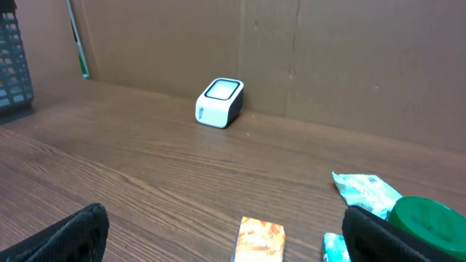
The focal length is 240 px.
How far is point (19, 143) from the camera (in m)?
0.489
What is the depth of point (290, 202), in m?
0.354
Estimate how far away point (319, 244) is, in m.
0.291
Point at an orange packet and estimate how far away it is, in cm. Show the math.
Position in the image: (261, 235)
Edges: (237, 238), (283, 249)
Span in the image = √((283 − 237)² + (249 − 238)²) = 47 px
Actual span ≈ 5.1 cm
Distance from the camera = focal length × actual span ÷ span in the image = 240 × 5.1 ÷ 47 = 26.0 cm
